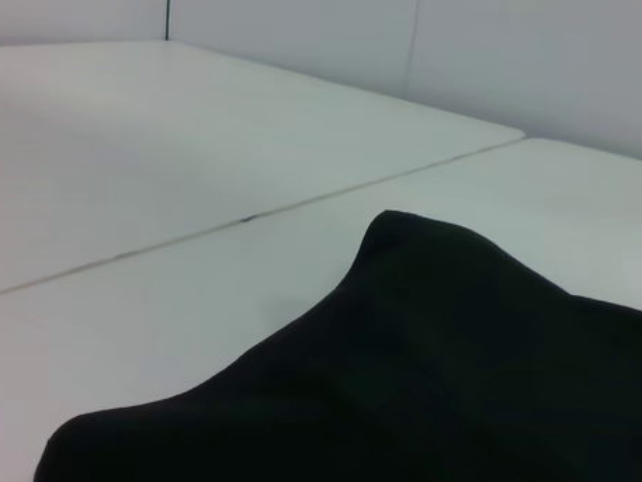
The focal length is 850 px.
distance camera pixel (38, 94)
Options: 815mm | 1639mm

815mm

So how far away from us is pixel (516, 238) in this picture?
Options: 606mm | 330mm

606mm

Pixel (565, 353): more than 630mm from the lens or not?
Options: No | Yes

No

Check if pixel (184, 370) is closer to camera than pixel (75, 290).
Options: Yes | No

Yes

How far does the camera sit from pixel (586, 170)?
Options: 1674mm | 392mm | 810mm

810mm

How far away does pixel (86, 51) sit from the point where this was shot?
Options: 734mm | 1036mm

1036mm

